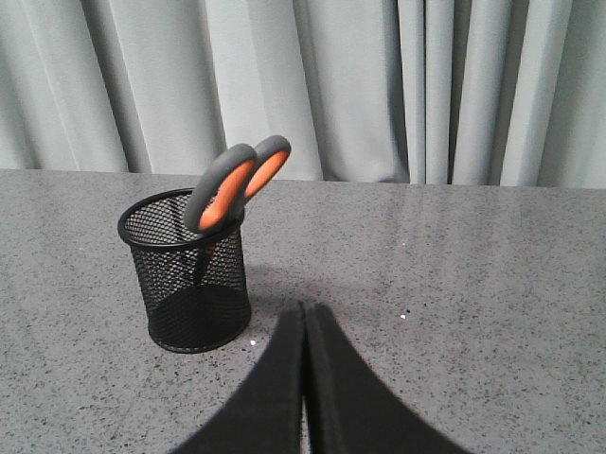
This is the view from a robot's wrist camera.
(1) What's the distance to pixel [379, 430] from the camera position?
Options: 13.3 centimetres | 57.3 centimetres | 27.6 centimetres | 6.4 centimetres
Solution: 6.4 centimetres
(2) distance camera the bucket near [187, 270]
Options: 14.6 centimetres | 6.9 centimetres | 30.8 centimetres
Solution: 30.8 centimetres
(3) Between the scissors near [233, 183] and the bucket near [187, 270], how far is it?
Options: 2.5 centimetres | 1.3 centimetres | 8.2 centimetres | 4.5 centimetres
Solution: 8.2 centimetres
(4) Depth to the scissors near [233, 183], please.
Options: 46.2 centimetres | 26.0 centimetres
Solution: 26.0 centimetres
(5) Depth reading at pixel [318, 436]?
Options: 2.3 centimetres | 6.9 centimetres | 3.9 centimetres
Solution: 6.9 centimetres
(6) Which is farther out, pixel [543, 280] or pixel [160, 183]?
Options: pixel [160, 183] | pixel [543, 280]
Solution: pixel [160, 183]
(7) please estimate depth for pixel [429, 429]
Options: 13.3 centimetres | 3.1 centimetres | 6.4 centimetres | 27.5 centimetres
Solution: 6.4 centimetres
